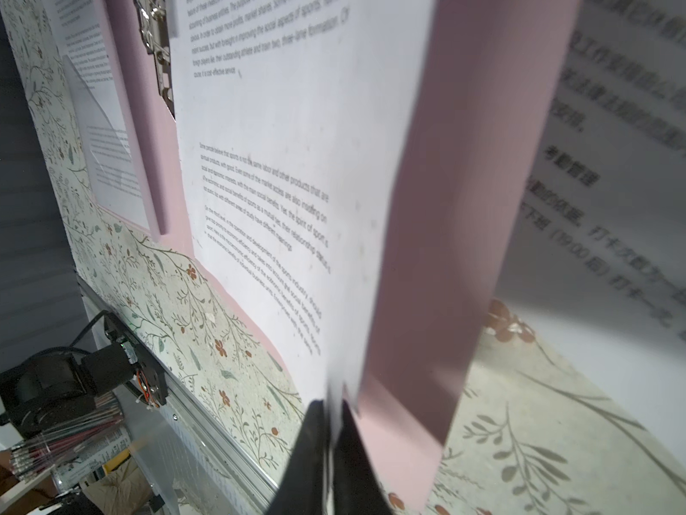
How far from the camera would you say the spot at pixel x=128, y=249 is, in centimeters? 35.4 cm
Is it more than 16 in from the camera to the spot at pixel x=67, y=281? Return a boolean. true
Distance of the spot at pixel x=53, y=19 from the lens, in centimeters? 28.8 cm
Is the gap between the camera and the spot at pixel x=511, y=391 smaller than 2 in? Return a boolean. false
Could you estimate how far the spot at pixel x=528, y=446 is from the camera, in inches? 5.0 in
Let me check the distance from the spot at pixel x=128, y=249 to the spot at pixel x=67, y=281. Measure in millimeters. 430 mm
